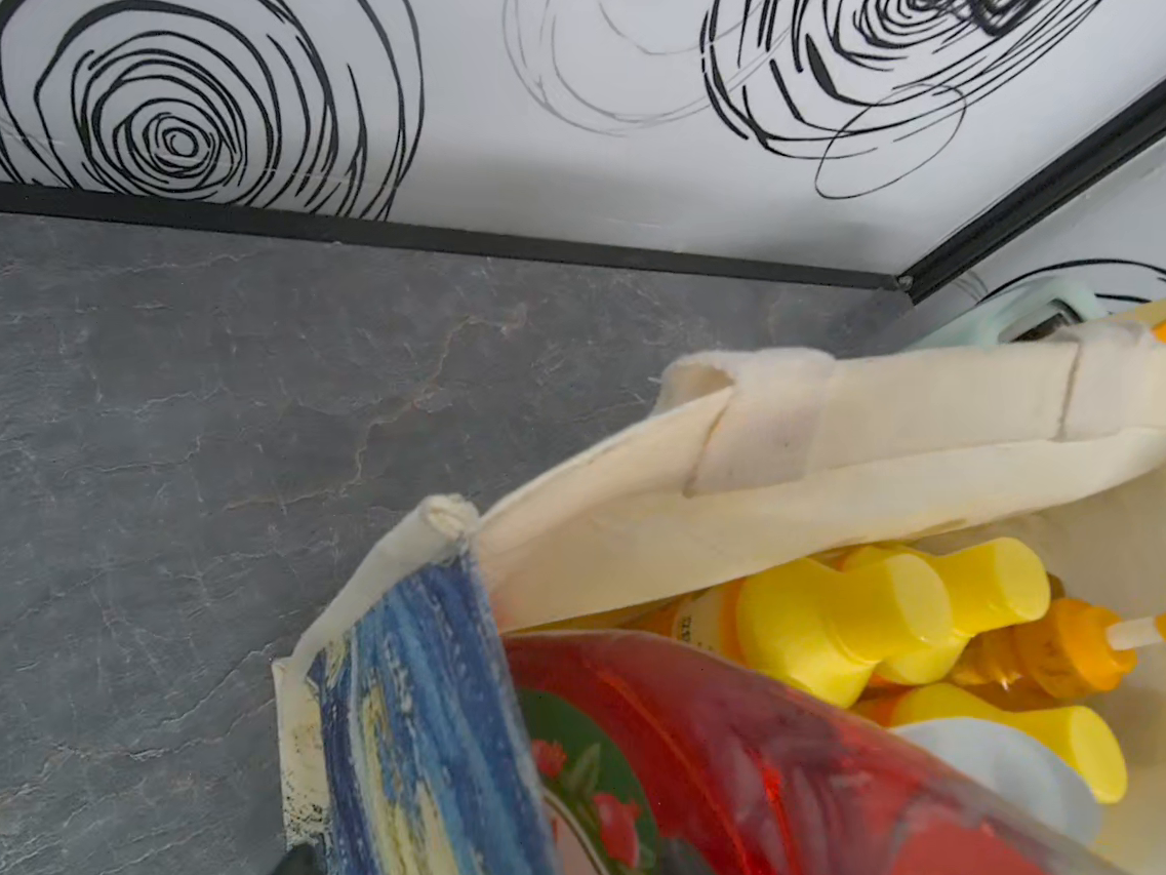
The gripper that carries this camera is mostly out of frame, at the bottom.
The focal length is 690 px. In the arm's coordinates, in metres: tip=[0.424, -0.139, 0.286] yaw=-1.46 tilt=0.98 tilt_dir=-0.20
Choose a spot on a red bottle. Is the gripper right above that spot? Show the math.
Red bottle: pixel (791, 791)
Going straight down, the gripper lands at: (253, 838)
Error right in the picture ≈ 0.036 m
Error up in the picture ≈ 0.008 m
Picture right, in the arm's axes = (cos(yaw), sin(yaw)) = (cos(-1.46), sin(-1.46)) = (0.111, -0.994)
Picture up, in the arm's axes = (-sin(yaw), cos(yaw)) = (0.994, 0.111)
Move = error right × picture right + error up × picture up = 0.036 × (0.111, -0.994) + 0.008 × (0.994, 0.111) = (0.012, -0.035) m
Target = tip + move = (0.424, -0.139) + (0.012, -0.035) = (0.436, -0.174) m
Distance to move = √(0.012² + (-0.035)²) = 0.037 m
Lined up (within 0.02 m)? 0.037 ≥ 0.02, so no
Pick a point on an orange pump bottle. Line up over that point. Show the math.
Orange pump bottle: pixel (1055, 651)
Going straight down, the gripper lands at: (253, 838)
Error right in the picture ≈ 0.265 m
Error up in the picture ≈ 0.059 m
Picture right, in the arm's axes = (cos(yaw), sin(yaw)) = (cos(-1.46), sin(-1.46)) = (0.111, -0.994)
Picture up, in the arm's axes = (-sin(yaw), cos(yaw)) = (0.994, 0.111)
Move = error right × picture right + error up × picture up = 0.265 × (0.111, -0.994) + 0.059 × (0.994, 0.111) = (0.088, -0.257) m
Target = tip + move = (0.424, -0.139) + (0.088, -0.257) = (0.512, -0.396) m
Distance to move = √(0.088² + (-0.257)²) = 0.272 m
Lined up to begin with (within 0.02 m)? 0.272 ≥ 0.02, so no
